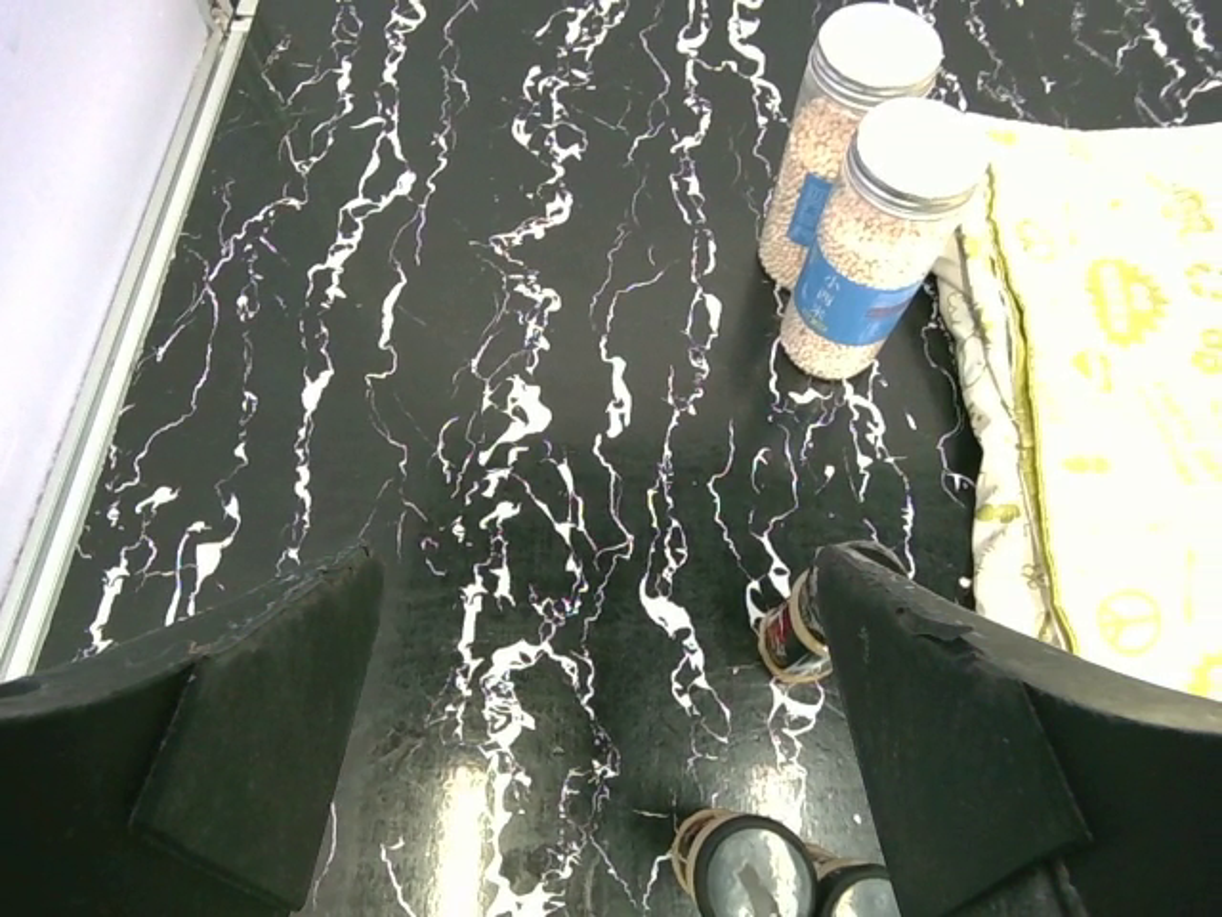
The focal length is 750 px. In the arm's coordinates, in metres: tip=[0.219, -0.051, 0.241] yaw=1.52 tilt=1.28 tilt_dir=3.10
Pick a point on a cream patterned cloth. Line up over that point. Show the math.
Cream patterned cloth: pixel (1079, 281)
Spot straight below the gripper: (610, 700)
Error right in the image ≈ 0.270 m
Error up in the image ≈ 0.234 m
Image right, in the arm's axes = (cos(yaw), sin(yaw)) = (cos(1.52), sin(1.52)) = (0.051, 0.999)
Image up, in the arm's axes = (-sin(yaw), cos(yaw)) = (-0.999, 0.051)
Move = error right × image right + error up × image up = 0.270 × (0.051, 0.999) + 0.234 × (-0.999, 0.051) = (-0.220, 0.282) m
New position = tip + move = (0.219, -0.051) + (-0.220, 0.282) = (-0.001, 0.231) m
Length of the move = √((-0.220)² + 0.282²) = 0.358 m
Lined up before moving (within 0.02 m)? 0.358 ≥ 0.02, so no
